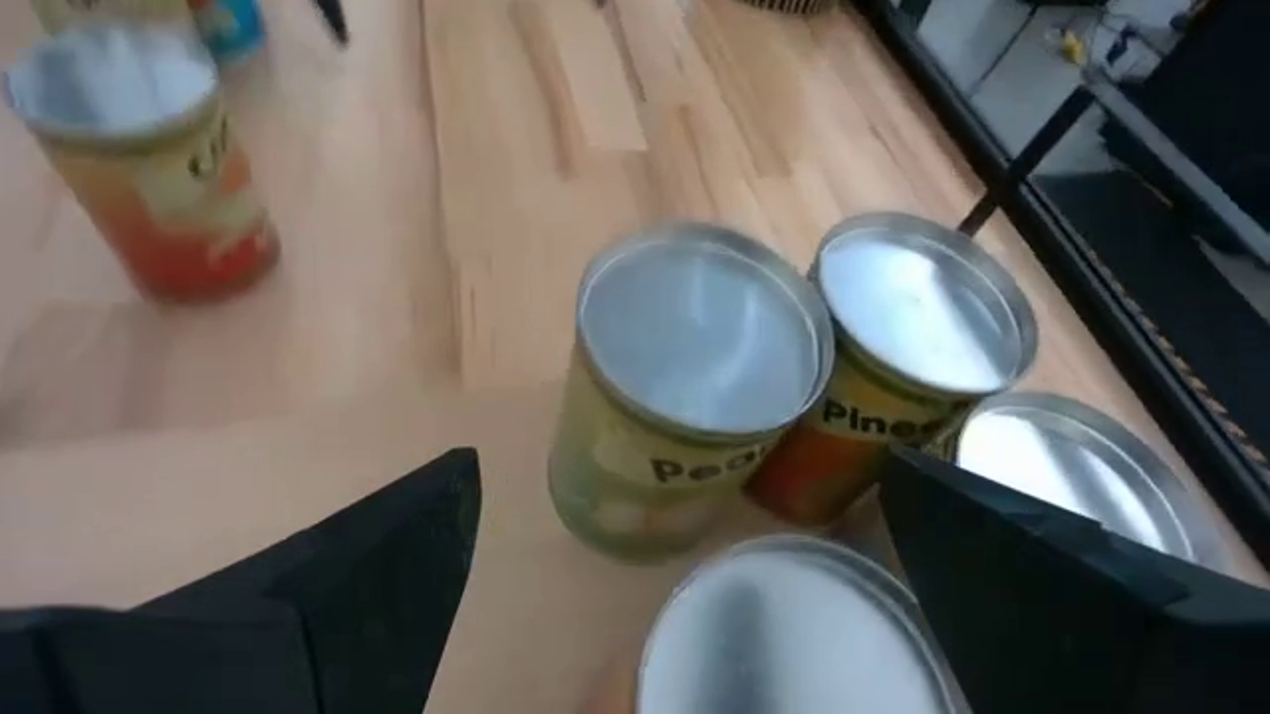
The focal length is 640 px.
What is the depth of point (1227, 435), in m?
0.36
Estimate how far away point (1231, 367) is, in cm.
168.6
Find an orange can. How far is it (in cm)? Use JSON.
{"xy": [112, 90], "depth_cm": 23.3}
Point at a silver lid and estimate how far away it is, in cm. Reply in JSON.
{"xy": [927, 304], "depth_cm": 18.7}
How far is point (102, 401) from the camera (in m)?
0.26
